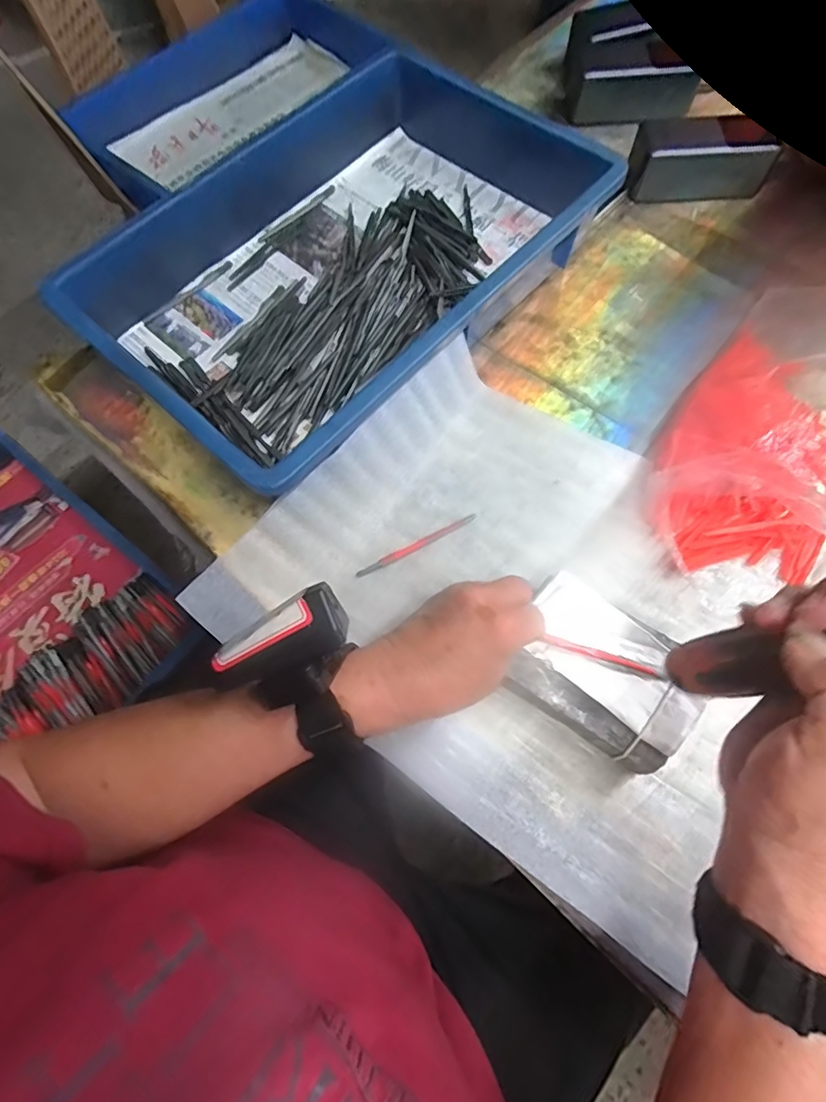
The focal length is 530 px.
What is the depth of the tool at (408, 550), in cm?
42.0
